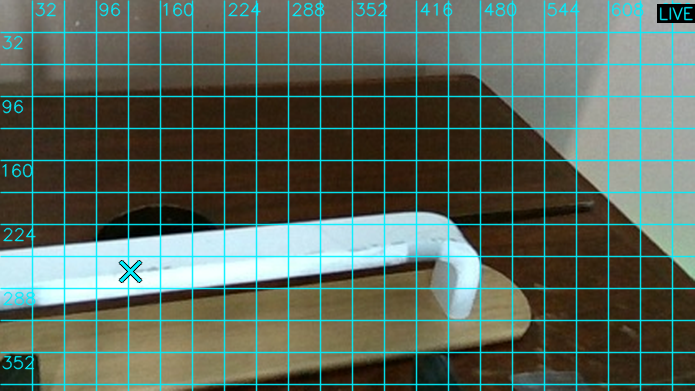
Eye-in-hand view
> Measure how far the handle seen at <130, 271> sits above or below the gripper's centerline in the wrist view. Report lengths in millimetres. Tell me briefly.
About 32 millimetres up.
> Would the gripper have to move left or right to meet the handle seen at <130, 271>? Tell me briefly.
Left, no doubt.
